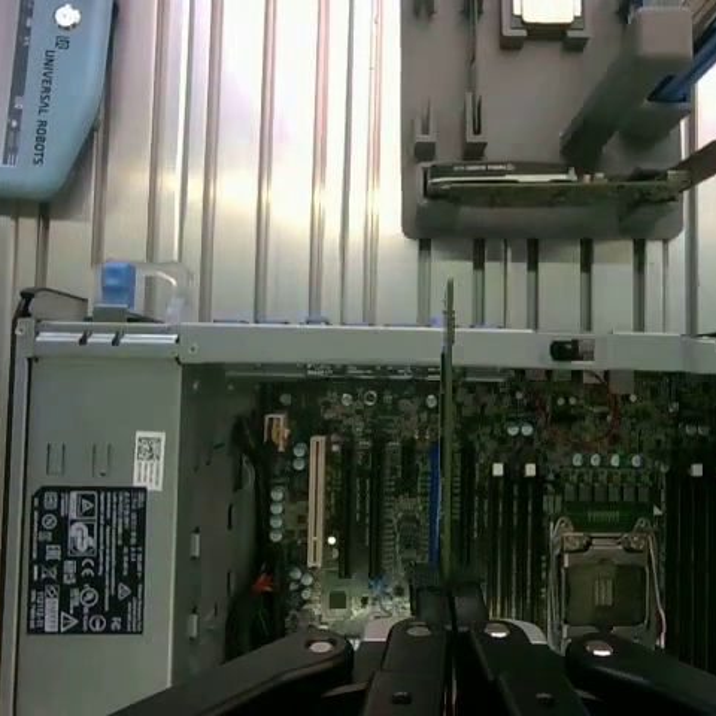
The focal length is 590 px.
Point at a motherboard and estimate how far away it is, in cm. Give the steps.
Position in the image: (563, 454)
Endpoints: (264, 509), (667, 509)
Size in pixels = 667 - 264 = 403 px
Real size: about 27.7 cm
Distance = focal length * real size / size in pixels = 590 * 27.7 / 403 = 40.6 cm
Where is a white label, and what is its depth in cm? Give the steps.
Position in the image: (149, 443)
Endpoints: (147, 488), (150, 431)
Size in pixels = sqrt((150 - 147)^2 + (488 - 431)^2) = 57 px
Real size: about 2.5 cm
Distance = focal length * real size / size in pixels = 590 * 2.5 / 57 = 25.9 cm
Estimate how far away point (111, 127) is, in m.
0.427
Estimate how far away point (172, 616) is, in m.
0.255
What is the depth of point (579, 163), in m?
0.430
